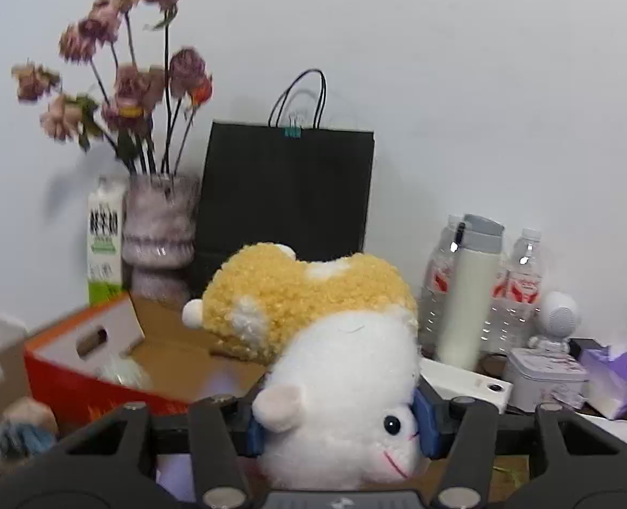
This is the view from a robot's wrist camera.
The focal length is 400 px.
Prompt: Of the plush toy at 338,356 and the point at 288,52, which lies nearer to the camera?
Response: The plush toy at 338,356.

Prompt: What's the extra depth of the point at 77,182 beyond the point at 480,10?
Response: 18.5 cm.

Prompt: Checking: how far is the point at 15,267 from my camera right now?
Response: 81.8 cm.

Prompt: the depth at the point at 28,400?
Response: 29.7 cm.

